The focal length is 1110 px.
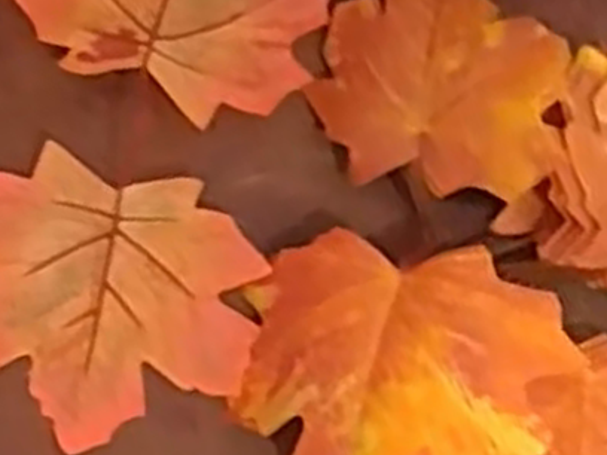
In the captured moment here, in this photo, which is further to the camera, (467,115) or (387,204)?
(387,204)

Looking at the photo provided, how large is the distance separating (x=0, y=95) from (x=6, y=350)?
0.259ft

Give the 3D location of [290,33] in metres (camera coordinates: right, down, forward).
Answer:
(-0.004, -0.060, 0.346)

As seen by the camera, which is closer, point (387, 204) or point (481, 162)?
point (481, 162)

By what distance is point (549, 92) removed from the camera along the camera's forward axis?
31.2cm

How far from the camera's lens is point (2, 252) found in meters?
0.322

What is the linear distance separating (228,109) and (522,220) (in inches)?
3.55

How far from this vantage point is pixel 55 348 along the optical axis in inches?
12.80

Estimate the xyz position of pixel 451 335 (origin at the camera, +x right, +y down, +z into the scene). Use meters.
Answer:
(0.038, 0.028, 0.306)

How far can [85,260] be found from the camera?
0.326 metres

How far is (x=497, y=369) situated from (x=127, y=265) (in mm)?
107

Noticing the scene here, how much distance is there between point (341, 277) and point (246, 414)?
0.158ft

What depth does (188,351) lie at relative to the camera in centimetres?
32.9

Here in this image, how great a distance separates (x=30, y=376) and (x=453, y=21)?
0.525 feet

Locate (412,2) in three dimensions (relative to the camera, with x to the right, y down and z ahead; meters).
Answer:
(0.032, -0.066, 0.330)

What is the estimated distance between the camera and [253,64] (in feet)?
1.115

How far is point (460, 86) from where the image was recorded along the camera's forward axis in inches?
12.57

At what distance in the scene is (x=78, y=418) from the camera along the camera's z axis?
0.321 metres

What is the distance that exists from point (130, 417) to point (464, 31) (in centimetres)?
14.7

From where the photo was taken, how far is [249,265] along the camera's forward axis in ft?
1.089
